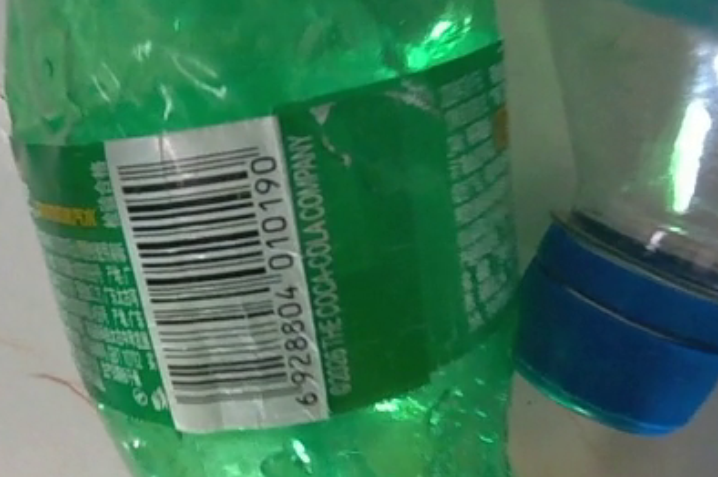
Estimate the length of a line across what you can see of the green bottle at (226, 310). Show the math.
Real span ~ 5.2 cm
Edge pixels: (65, 321), (512, 291)
Span in pixels = sqrt((512 - 65)**2 + (321 - 291)**2) = 448 px
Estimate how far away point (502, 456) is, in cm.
9.6
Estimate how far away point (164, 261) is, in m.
0.07
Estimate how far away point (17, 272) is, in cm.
13.3
